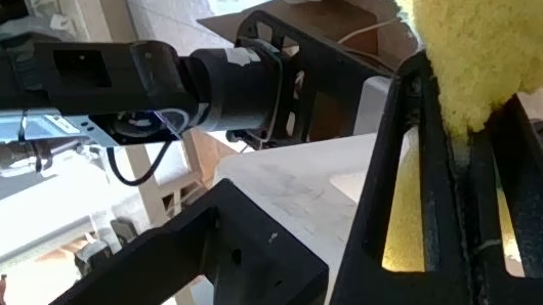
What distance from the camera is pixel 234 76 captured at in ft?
2.191

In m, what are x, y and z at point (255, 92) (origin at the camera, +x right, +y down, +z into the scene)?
(-0.015, -0.062, 0.681)

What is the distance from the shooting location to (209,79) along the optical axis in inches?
25.76

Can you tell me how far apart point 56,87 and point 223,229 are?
260mm

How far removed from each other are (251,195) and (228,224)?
0.061 ft

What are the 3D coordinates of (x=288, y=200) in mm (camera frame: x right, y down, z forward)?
(10, 24, 354)

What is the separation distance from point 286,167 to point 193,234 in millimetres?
65

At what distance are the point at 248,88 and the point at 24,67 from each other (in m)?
0.210

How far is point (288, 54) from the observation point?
0.699m

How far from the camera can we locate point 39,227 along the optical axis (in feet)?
12.089

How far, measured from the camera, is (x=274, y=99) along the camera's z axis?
2.281ft

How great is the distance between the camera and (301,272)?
0.307 meters

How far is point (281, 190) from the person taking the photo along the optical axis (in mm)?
362

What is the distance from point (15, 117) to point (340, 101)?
282 millimetres

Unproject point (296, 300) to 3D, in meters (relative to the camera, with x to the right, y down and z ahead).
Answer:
(0.012, 0.065, 0.302)

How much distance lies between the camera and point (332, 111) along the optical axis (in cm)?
66.2

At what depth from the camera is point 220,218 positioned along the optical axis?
1.164ft
